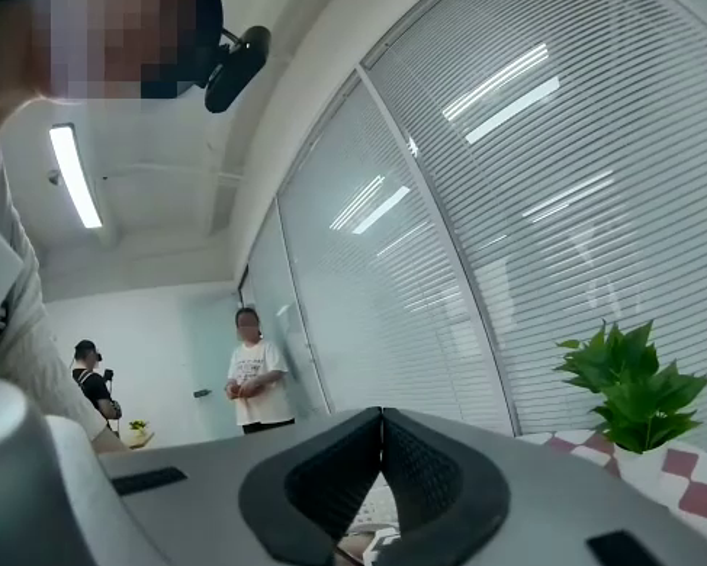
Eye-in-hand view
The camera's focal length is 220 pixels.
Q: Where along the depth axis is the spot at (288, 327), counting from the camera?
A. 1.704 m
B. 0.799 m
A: A
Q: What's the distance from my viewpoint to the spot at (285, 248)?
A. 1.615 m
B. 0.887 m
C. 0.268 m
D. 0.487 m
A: A
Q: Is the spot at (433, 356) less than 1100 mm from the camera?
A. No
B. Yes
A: B
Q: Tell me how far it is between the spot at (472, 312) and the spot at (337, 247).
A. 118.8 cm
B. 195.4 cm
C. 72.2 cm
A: C
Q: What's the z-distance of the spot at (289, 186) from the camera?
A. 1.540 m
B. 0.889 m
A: A
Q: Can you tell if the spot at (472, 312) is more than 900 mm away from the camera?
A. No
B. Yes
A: A
